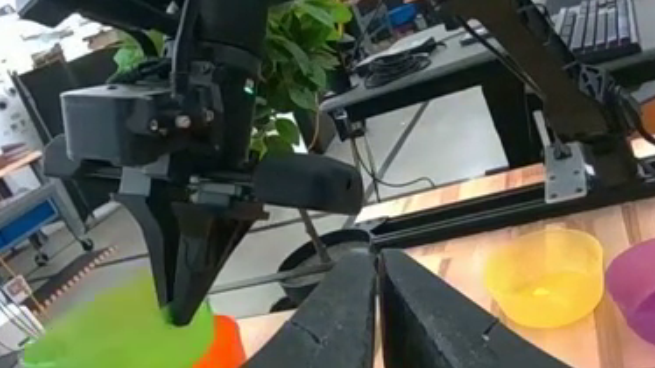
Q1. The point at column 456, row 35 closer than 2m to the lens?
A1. Yes

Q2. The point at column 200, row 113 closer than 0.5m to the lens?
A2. Yes

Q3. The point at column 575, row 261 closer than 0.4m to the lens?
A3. No

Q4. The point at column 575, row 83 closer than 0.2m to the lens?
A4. No

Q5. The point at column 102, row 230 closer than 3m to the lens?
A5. No

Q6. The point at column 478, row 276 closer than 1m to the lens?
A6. Yes

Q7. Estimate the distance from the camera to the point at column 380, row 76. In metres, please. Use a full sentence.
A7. Measured from the camera, the point at column 380, row 76 is 1.275m away.

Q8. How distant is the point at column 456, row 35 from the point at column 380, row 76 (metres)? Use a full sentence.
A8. The segment joining the point at column 380, row 76 and the point at column 456, row 35 has a length of 0.218m.

